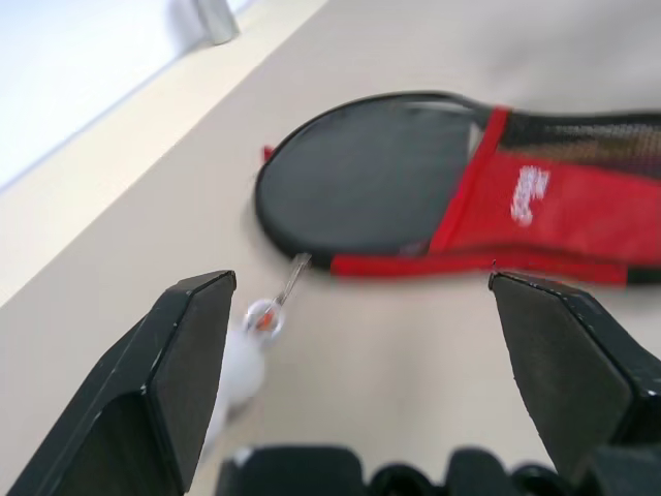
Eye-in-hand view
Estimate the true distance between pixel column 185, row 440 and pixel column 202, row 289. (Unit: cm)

2.8 centimetres

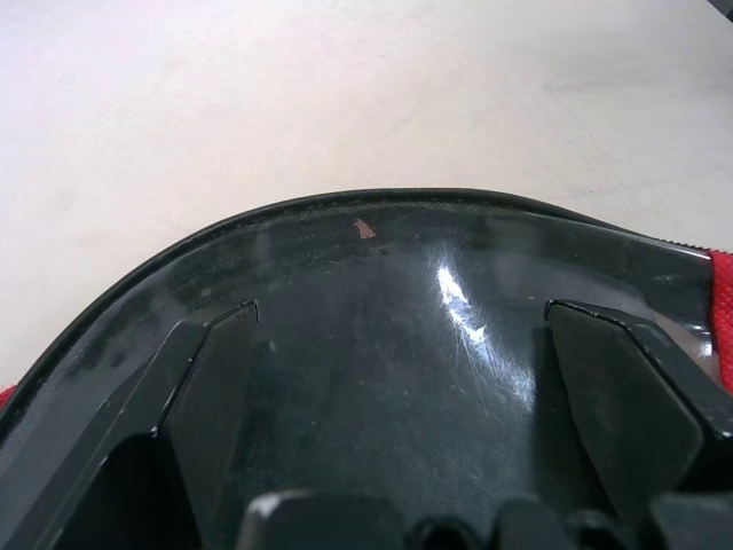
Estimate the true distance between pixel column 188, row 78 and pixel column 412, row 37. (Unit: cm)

11.0 centimetres

